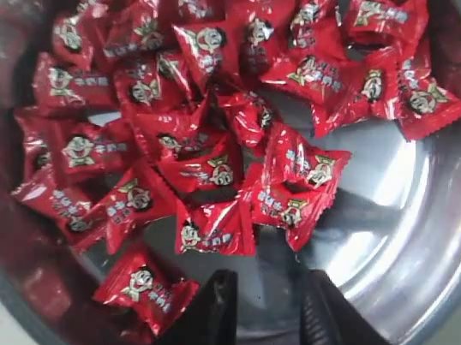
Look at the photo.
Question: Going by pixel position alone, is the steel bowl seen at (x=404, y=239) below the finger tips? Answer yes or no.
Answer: No.

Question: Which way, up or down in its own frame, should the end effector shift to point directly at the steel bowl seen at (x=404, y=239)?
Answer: down

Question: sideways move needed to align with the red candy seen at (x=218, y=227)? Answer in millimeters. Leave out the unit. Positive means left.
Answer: +24

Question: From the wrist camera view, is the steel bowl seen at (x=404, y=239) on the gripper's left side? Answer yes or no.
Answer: No.

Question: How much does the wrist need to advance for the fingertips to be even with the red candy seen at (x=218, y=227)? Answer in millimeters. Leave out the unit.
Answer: 73

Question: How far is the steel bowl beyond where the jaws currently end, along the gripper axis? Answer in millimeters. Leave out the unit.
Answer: 76

